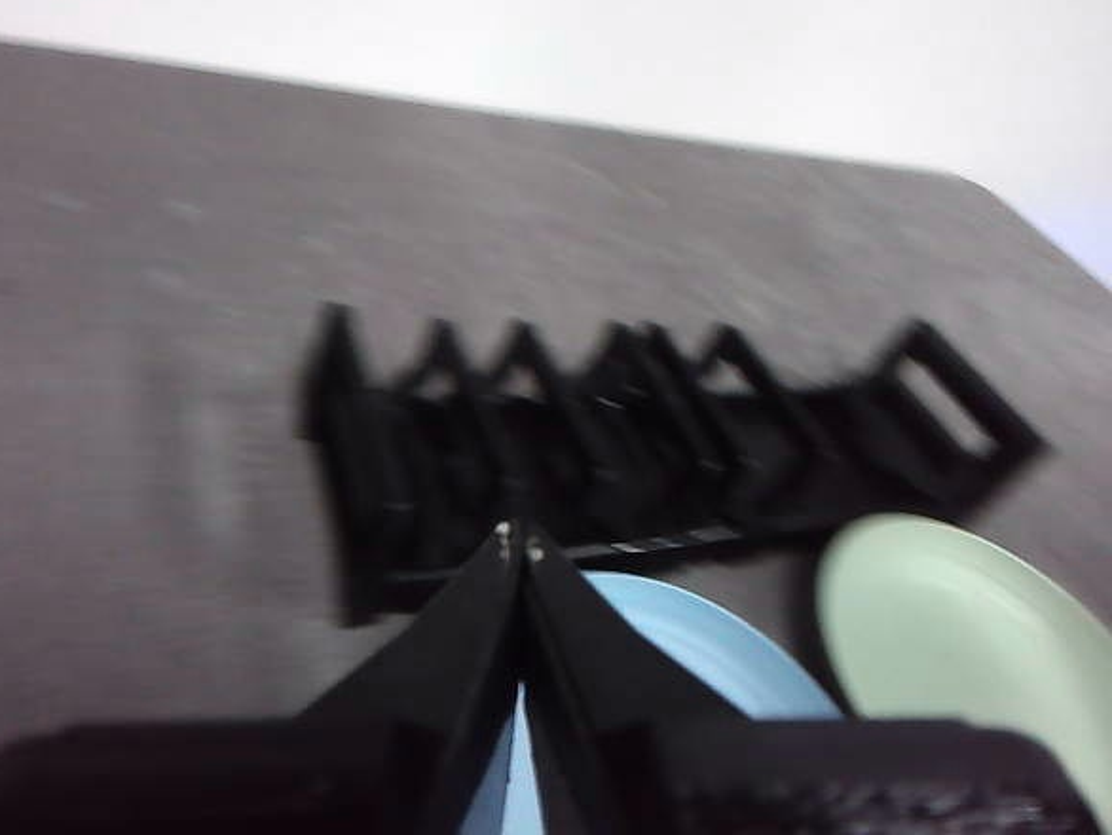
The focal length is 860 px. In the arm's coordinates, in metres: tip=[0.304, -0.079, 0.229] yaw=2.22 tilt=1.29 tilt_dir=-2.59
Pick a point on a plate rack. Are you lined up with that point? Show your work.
Plate rack: at (659, 446)
Where the gripper would land, going straight down: below the picture
Offset right in the picture ≈ 0.121 m
Offset up in the picture ≈ 0.227 m
Picture right, in the arm's axes = (cos(yaw), sin(yaw)) = (cos(2.22), sin(2.22)) = (-0.605, 0.797)
Picture up, in the arm's axes = (-sin(yaw), cos(yaw)) = (-0.797, -0.605)
Move = offset right * picture right + offset up * picture up = 0.121 * (-0.605, 0.797) + 0.227 * (-0.797, -0.605) = (-0.254, -0.041) m
New position = tip + move = (0.304, -0.079) + (-0.254, -0.041) = (0.050, -0.120) m
Distance to move = sqrt((-0.254)^2 + (-0.041)^2) = 0.257 m
Lined up (within 0.02 m)? 0.257 >= 0.02, so no
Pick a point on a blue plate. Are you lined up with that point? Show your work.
Blue plate: at (695, 642)
Where the gripper would land, going straight down: below the picture
Offset right in the picture ≈ 0.146 m
Offset up in the picture ≈ 0.151 m
Picture right, in the arm's axes = (cos(yaw), sin(yaw)) = (cos(2.22), sin(2.22)) = (-0.605, 0.797)
Picture up, in the arm's axes = (-sin(yaw), cos(yaw)) = (-0.797, -0.605)
Move = offset right * picture right + offset up * picture up = 0.146 * (-0.605, 0.797) + 0.151 * (-0.797, -0.605) = (-0.209, 0.025) m
New position = tip + move = (0.304, -0.079) + (-0.209, 0.025) = (0.095, -0.054) m
Distance to move = sqrt((-0.209)^2 + 0.025^2) = 0.210 m
Lined up (within 0.02 m)? 0.210 >= 0.02, so no
